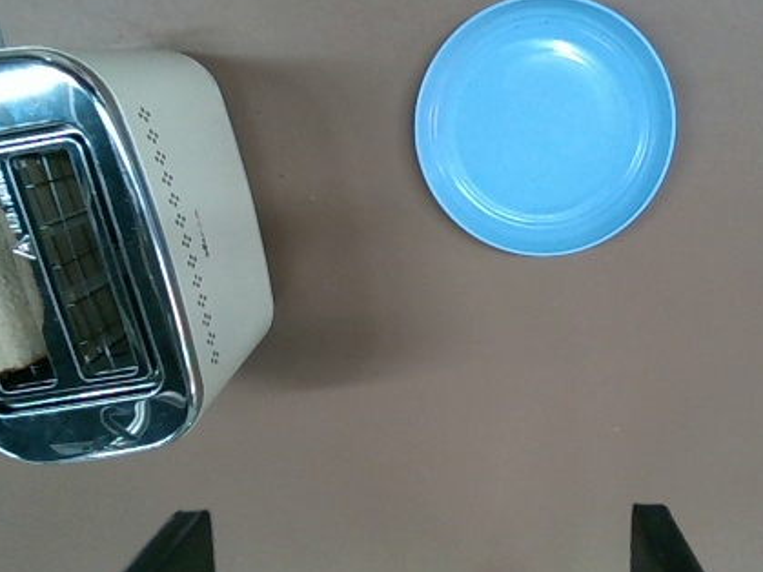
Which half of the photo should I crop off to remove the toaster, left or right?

left

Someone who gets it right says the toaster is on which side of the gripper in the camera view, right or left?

left

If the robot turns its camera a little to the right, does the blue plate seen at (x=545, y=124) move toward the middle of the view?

yes

